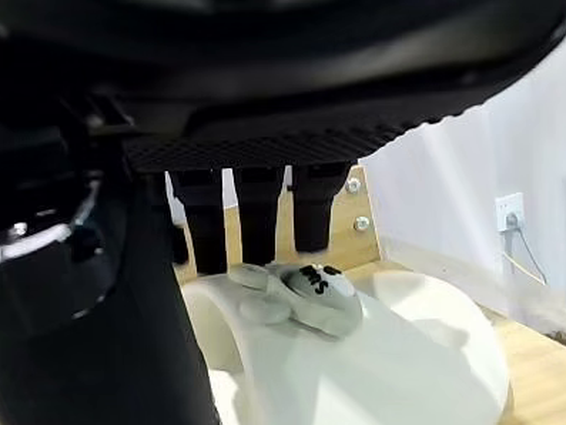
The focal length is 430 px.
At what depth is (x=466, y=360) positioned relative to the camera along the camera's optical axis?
14.2cm

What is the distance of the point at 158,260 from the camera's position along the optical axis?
2.37 inches

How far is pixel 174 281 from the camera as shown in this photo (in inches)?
2.51

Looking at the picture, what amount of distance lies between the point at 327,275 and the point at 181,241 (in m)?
0.049

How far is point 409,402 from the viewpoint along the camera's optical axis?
4.88 inches

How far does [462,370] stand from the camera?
139 millimetres

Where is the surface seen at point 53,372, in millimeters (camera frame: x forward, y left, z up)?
(50, 29, -20)

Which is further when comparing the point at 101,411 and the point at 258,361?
the point at 258,361

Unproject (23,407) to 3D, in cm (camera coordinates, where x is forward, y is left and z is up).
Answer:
(5.1, 3.4, -2.6)

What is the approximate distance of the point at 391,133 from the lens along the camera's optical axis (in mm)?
74

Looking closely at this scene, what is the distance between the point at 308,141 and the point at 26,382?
5.5 centimetres

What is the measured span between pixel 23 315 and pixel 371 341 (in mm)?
106

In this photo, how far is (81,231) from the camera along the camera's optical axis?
48 mm

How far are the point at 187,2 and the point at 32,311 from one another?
3.8 cm

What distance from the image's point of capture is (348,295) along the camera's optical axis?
13.7 cm

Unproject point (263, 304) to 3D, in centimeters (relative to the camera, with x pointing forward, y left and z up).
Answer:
(12.6, 0.6, -2.7)

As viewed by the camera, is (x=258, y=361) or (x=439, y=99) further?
(x=258, y=361)

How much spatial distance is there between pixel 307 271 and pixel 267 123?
8.7cm

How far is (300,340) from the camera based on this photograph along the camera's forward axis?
12.2cm

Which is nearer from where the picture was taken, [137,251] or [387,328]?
[137,251]
